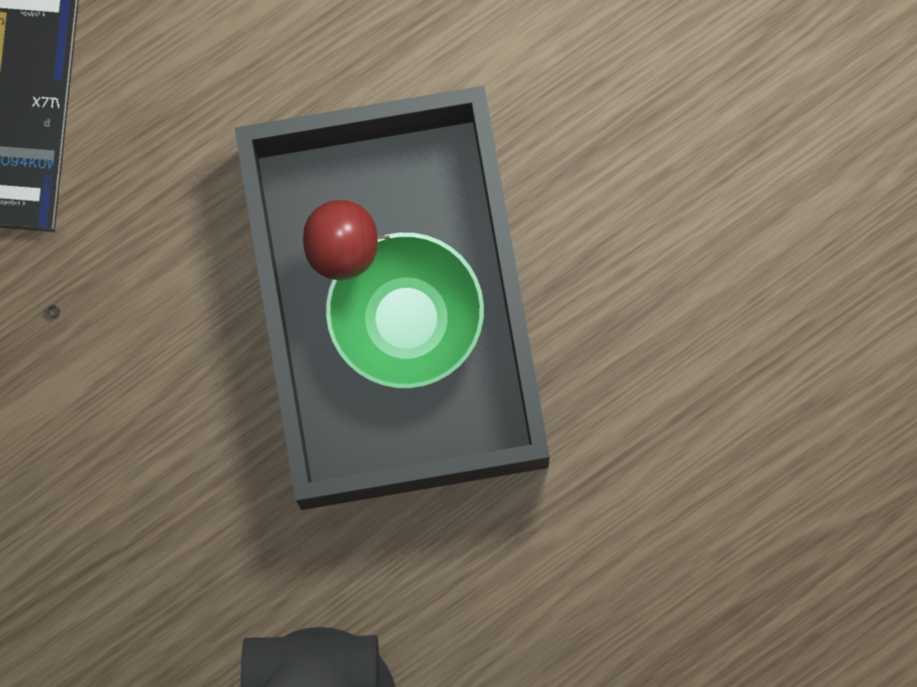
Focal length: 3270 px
the point at 490,296 distance from the bowl located at 407,312 = 0.2 feet
direct distance the point at 284,561–the point at 201,479 = 0.3 feet
the bowl located at 407,312 camera distance = 8.6 feet
the point at 774,296 to the point at 548,227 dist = 0.6 feet
estimated depth of the point at 284,561 = 8.5 feet
distance camera to the point at 12,134 = 8.6 feet
depth to the point at 201,479 = 8.6 feet
distance from camera to the point at 548,227 = 8.7 feet
